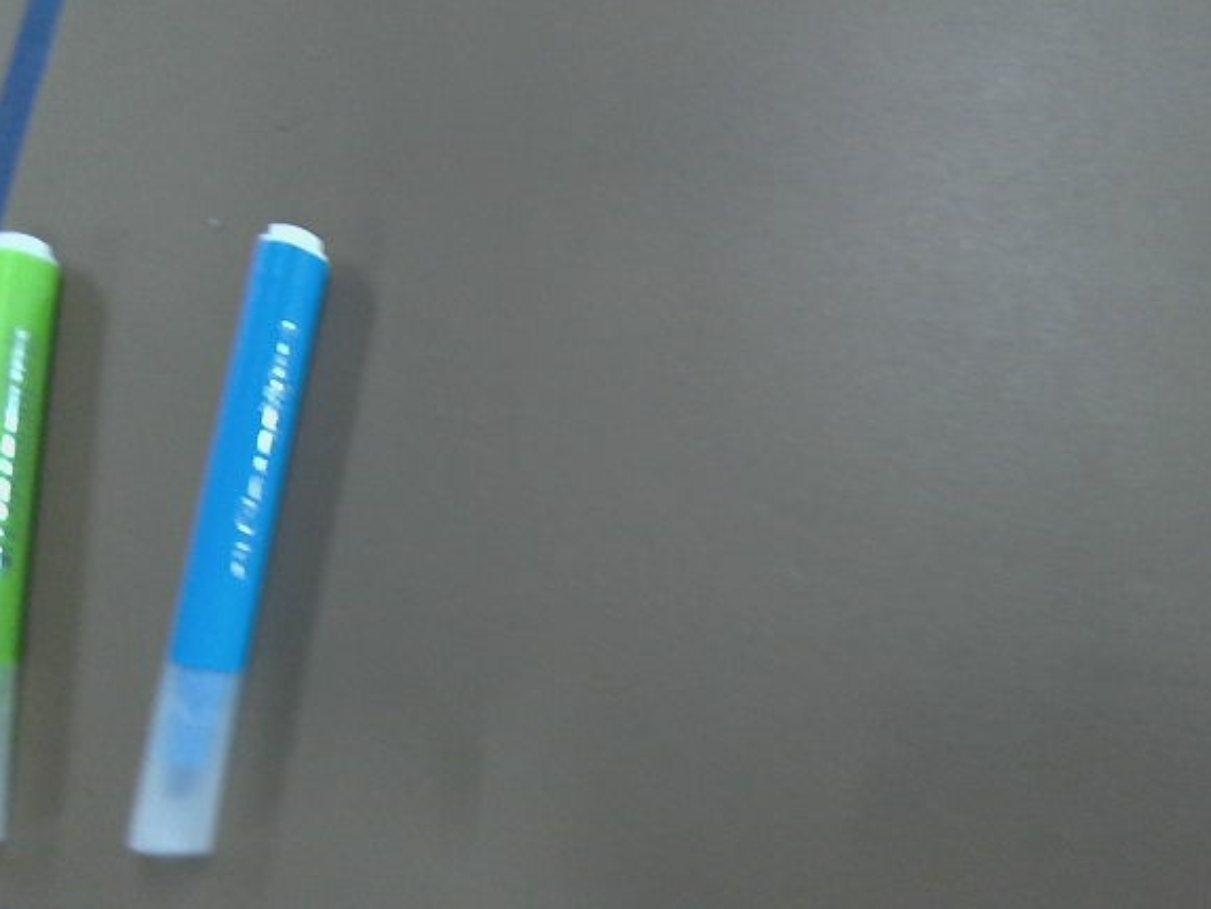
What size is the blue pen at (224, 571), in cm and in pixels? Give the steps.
True span ≈ 13.3 cm
Opposite edges: (167, 855), (294, 227)
Apparent span = √((294 − 167)² + (855 − 227)²) = 641 px
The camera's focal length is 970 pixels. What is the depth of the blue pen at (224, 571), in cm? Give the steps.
Depth = focal length × true span ÷ apparent span = 970 × 13.3 ÷ 641 = 20.1 cm
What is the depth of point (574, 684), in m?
0.201
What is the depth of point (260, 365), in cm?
20.4
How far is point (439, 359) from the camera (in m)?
0.221
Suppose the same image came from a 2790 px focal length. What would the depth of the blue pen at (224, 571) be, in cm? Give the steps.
Depth = focal length × true span ÷ apparent span = 2790 × 13.3 ÷ 641 = 57.9 cm
